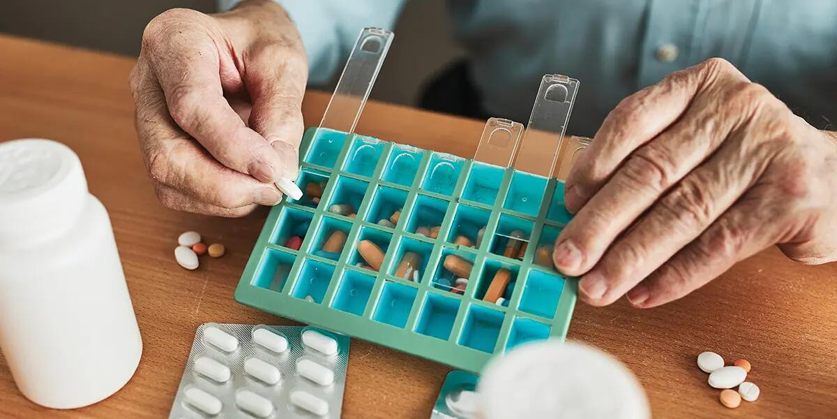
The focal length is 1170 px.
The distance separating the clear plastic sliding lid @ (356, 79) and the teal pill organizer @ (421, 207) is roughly 12 cm.
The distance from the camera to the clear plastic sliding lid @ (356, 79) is 79 cm.
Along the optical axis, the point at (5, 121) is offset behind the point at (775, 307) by 14 cm.
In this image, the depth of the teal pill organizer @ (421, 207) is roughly 72 cm.
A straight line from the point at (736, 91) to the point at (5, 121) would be 52 cm long.
